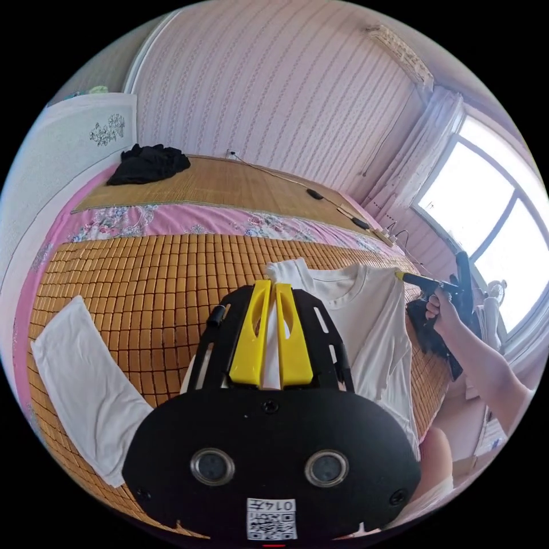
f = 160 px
> I need to know which of the spot at pixel (272, 189) and the spot at pixel (331, 186) is farther from the camera. Reply in plain English.
I'd go with the spot at pixel (331, 186).
> Depth-wise, how much farther is the spot at pixel (239, 219) than the spot at pixel (183, 326)? Reply in plain English.
Estimated 32.7 centimetres.
> Could you figure out which of the spot at pixel (382, 210) and the spot at pixel (250, 218) is farther away? Reply in plain English.
That would be the spot at pixel (382, 210).
